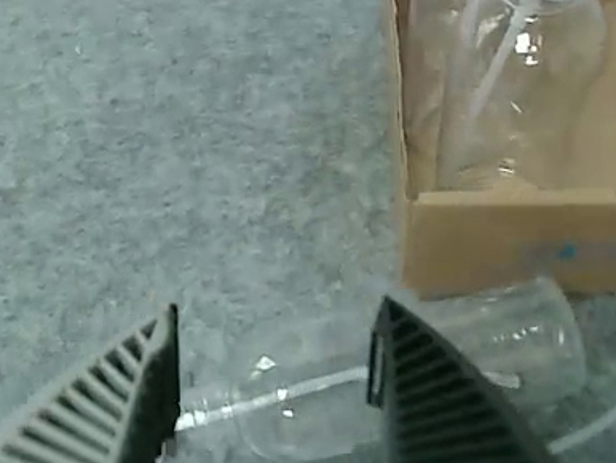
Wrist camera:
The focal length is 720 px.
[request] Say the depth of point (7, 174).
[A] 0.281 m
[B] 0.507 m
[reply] A
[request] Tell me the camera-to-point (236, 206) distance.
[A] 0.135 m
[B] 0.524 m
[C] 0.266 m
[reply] C
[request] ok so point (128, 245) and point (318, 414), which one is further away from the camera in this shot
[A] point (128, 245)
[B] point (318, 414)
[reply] A
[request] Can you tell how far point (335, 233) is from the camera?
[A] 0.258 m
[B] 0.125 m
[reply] A
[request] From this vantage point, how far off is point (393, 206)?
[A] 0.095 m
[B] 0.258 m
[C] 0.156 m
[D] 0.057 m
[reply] B
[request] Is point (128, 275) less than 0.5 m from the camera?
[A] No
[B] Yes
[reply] B
